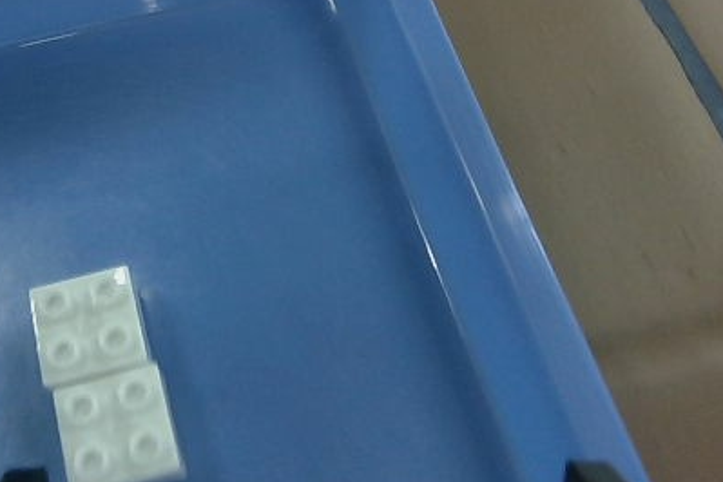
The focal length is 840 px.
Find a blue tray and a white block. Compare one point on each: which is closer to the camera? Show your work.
Blue tray: pixel (212, 98), depth ≈ 33.4 cm
White block: pixel (116, 430), depth ≈ 25.5 cm
Comparison: 25.5 < 33.4
Answer: white block
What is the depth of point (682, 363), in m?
0.286
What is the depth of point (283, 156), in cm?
32.2
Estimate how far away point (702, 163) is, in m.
0.313
